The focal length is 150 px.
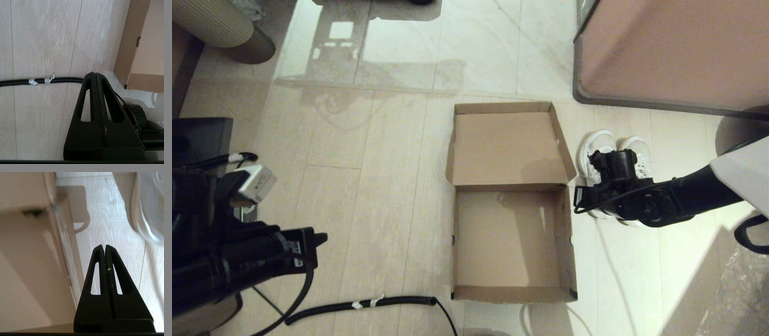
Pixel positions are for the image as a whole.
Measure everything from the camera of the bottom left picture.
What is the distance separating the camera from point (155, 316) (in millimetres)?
350

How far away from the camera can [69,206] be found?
0.757 ft

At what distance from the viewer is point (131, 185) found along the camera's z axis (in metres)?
0.213

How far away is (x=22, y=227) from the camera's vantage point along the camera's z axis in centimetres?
23.3

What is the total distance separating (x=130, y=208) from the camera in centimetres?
22.9

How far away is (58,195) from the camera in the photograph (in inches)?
8.79

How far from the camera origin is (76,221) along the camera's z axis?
24.6cm

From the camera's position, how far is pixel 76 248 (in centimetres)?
26.5

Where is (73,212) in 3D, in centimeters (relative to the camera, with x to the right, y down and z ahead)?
(-1.3, -6.6, 23.9)

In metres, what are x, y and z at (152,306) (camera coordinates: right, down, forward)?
(0.166, 0.126, 0.335)

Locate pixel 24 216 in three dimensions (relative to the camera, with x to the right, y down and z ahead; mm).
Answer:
(-86, -55, 226)

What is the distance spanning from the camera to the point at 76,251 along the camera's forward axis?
267 mm
